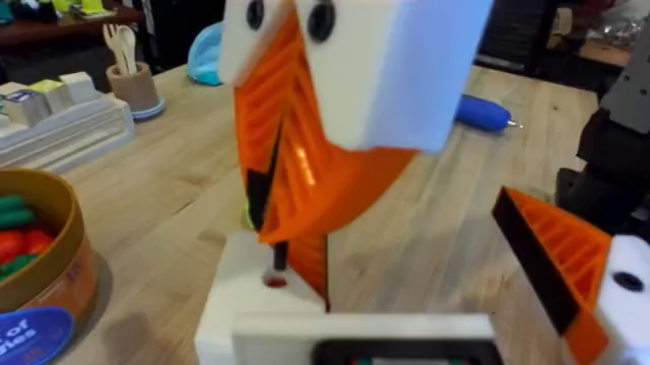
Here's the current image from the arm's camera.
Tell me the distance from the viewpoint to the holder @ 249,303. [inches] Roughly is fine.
4
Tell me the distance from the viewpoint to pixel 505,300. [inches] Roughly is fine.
14
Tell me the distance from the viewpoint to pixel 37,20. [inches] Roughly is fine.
49
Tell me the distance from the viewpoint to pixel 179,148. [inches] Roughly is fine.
20
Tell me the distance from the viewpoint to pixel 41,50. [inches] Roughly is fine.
112
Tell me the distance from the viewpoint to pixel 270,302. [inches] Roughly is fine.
4
